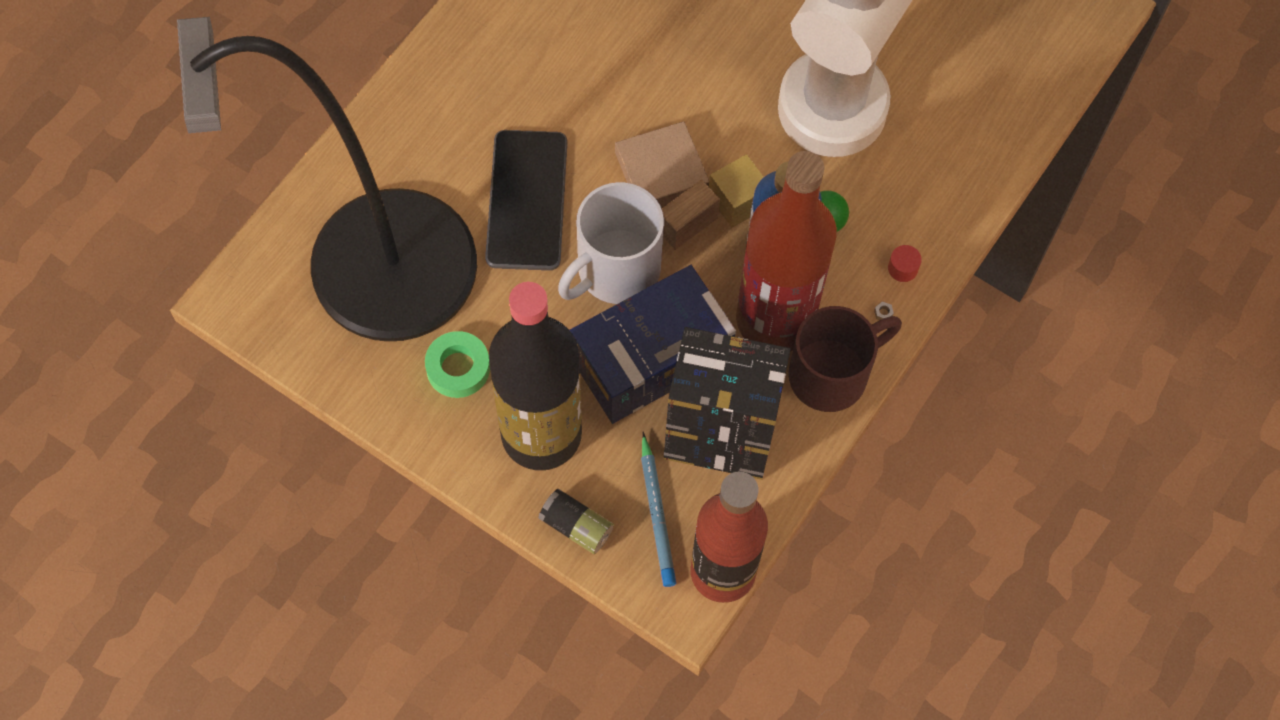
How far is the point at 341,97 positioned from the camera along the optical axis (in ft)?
8.935

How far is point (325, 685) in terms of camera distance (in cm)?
239.0

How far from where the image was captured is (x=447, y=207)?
180.6 centimetres

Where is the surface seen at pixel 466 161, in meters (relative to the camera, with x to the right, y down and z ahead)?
(-0.172, -0.197, 1.845)

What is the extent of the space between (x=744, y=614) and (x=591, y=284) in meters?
0.802

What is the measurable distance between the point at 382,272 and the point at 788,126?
0.426 m

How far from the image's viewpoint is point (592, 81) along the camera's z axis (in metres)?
1.882

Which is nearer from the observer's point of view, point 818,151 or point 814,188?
point 814,188

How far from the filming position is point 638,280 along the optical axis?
174.8cm

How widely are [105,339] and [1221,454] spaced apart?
1540 millimetres

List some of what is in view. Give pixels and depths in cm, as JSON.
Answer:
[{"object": "mug", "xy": [836, 356], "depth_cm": 176.6}, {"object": "marker", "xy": [657, 515], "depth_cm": 169.4}]

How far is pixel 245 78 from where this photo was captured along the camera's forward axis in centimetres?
273.3

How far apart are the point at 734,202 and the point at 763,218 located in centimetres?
19.6

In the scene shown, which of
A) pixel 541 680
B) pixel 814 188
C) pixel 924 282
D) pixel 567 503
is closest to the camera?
pixel 814 188

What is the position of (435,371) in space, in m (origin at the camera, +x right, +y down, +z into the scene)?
(-0.191, 0.011, 1.738)

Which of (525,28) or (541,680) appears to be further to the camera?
(541,680)

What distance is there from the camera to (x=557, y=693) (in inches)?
94.11

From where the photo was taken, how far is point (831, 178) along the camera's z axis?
6.049 feet
